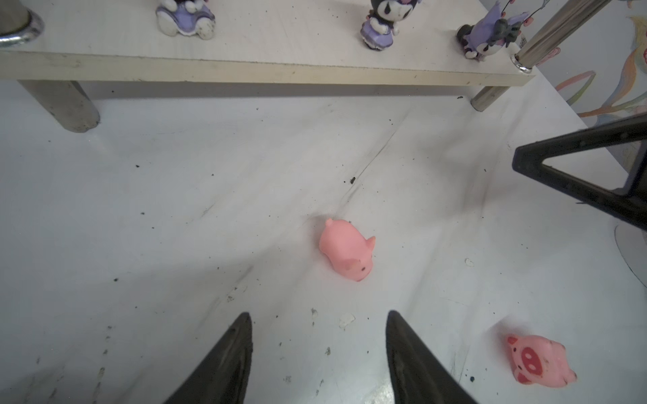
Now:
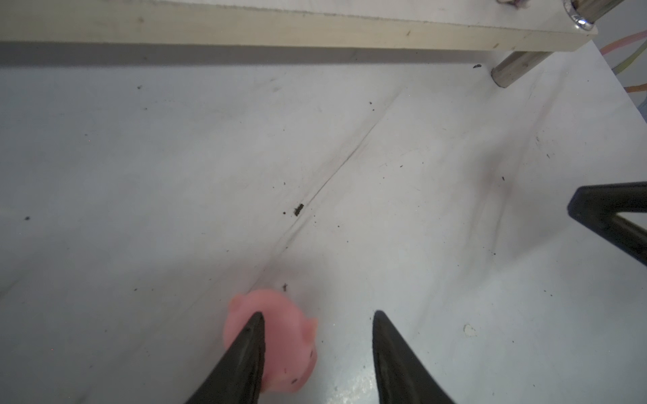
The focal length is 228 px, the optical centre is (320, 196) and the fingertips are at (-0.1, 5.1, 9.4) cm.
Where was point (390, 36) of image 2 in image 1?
[402, 78]
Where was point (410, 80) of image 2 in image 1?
[414, 106]
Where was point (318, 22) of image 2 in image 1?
[356, 71]
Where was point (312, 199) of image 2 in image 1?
[359, 175]
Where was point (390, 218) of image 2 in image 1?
[409, 189]
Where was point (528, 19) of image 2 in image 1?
[487, 67]
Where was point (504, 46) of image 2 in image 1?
[474, 83]
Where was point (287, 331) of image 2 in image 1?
[358, 242]
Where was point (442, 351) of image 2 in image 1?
[452, 273]
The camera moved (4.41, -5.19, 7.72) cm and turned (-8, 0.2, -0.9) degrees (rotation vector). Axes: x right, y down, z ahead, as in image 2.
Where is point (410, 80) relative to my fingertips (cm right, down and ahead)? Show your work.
In image 1: (414, 106)
Lens distortion: small
Without the rotation = (414, 106) rotated by (8, -0.2, 0.9) degrees = (421, 69)
Parallax in x = 421 - 410 = 11 px
Pixels from centre = 421 - 320 = 101 px
Depth = (focal length * move right - pixels from centre * move ahead) / parallax = (228 * 4.41 - 101 * 7.72) / 11 = (1005.48 - 779.72) / 11 = 225.76 / 11 = 20.5 cm
Right of the camera: about 8.1 cm
Down from the camera: about -9.7 cm
From the fingertips = (right, down, depth) - fingertips = (8.1, -9.7, 20.5) - (-0.1, 5.1, 9.4) = (8.2, -14.8, 11.1) cm
Between the fingers? no
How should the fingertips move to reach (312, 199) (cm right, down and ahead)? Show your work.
In image 1: (359, 175)
Lens distortion: small
Without the rotation = (359, 175) rotated by (8, -0.2, 0.9) degrees = (360, 143)
Parallax in y = 143 - 199 = -56 px
Pixels from centre = 143 - 196 = -53 px
Depth = (focal length * move down - pixels from centre * move ahead) / parallax = (228 * (-5.19) - (-53) * 7.72) / (-56) = (-1183.32 - (-409.16)) / (-56) = -774.16 / (-56) = 13.8 cm
Right of the camera = (x - centre x) * depth / focal length = (312 - 320) * 13.8 / 228 = -0.5 cm
Down from the camera = (y - centre y) * depth / focal length = (199 - 196) * 13.8 / 228 = 0.2 cm
From the fingertips = (right, down, depth) - fingertips = (-0.5, 0.2, 13.8) - (-0.1, 5.1, 9.4) = (-0.4, -4.9, 4.4) cm
Between the fingers? no
